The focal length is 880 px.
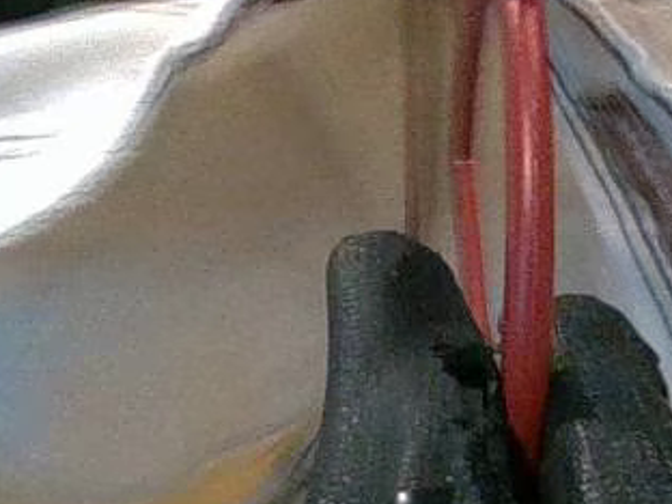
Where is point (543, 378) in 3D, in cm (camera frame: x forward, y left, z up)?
(7.1, -1.7, -1.0)

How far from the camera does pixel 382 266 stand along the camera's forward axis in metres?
0.083

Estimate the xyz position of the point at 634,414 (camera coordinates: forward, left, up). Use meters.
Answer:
(0.067, -0.023, -0.013)

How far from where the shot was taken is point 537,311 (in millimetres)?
72

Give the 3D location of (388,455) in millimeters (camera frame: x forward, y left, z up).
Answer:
(61, -4, -14)

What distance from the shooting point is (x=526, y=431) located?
2.71 inches

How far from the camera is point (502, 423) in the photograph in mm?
67

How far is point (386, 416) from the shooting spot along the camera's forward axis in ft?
0.210

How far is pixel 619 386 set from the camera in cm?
7.0

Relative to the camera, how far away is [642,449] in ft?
0.207

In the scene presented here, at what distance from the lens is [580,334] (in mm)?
77

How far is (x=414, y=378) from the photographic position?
67 mm
